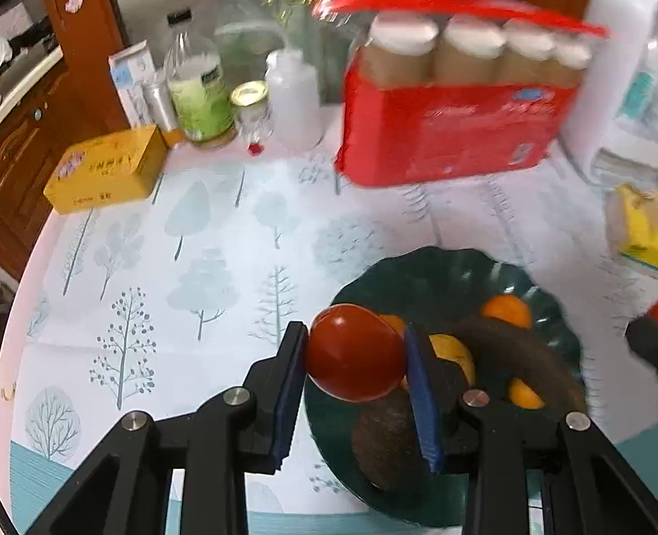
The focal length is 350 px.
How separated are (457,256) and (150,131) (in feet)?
1.367

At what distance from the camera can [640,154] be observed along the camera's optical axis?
290 mm

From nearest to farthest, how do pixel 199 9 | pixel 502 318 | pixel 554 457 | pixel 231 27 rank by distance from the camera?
pixel 554 457
pixel 502 318
pixel 231 27
pixel 199 9

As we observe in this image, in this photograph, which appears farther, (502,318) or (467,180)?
(467,180)

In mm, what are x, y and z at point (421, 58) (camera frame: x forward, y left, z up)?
(235, -73, 168)

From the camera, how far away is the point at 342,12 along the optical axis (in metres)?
0.206

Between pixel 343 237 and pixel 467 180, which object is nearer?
pixel 343 237

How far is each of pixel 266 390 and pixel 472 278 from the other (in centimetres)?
26.1

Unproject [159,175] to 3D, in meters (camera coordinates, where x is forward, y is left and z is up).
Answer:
(0.424, 0.236, 0.123)

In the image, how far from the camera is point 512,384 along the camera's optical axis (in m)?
0.242

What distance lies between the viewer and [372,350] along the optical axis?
10.9cm

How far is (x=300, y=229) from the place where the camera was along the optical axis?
361 mm

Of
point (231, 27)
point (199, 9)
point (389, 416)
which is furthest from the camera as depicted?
point (199, 9)

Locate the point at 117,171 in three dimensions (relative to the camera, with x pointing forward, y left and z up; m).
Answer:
(0.366, 0.270, 0.115)

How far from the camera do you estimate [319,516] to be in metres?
0.219

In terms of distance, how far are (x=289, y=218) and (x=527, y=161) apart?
0.312 metres

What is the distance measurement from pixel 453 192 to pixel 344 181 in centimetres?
13.0

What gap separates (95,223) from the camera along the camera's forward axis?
386mm

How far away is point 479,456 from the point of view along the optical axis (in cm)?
6.3

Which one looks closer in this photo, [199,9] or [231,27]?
[231,27]

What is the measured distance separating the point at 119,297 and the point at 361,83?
0.324 metres

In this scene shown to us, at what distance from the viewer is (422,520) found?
0.629 feet

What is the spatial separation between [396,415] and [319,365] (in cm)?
12.0
